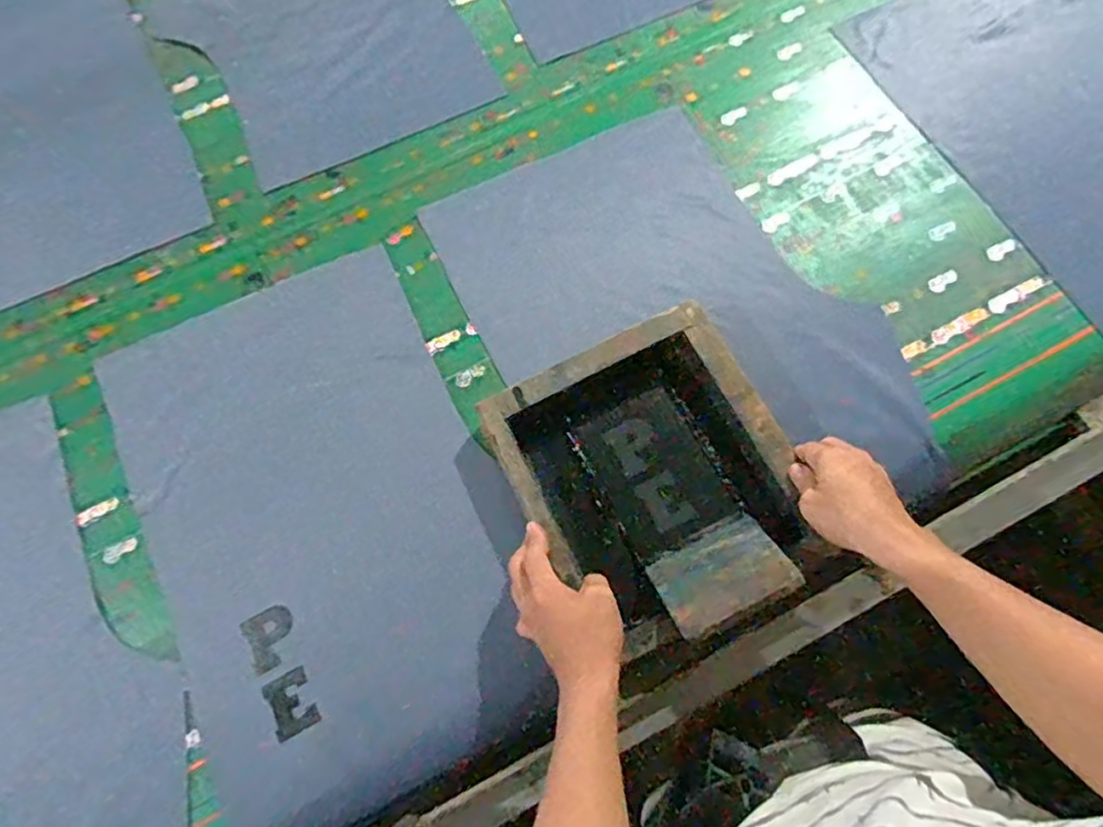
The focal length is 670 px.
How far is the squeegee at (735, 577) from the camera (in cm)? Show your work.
Opposite edges: (665, 608), (777, 546)
Actual size ≈ 11.0 cm
Size in the image = sqrt((777 - 665)^2 + (608 - 546)^2) = 128 px
Depth = focal length * actual size / size in the image = 670 * 11.0 / 128 = 57.6 cm
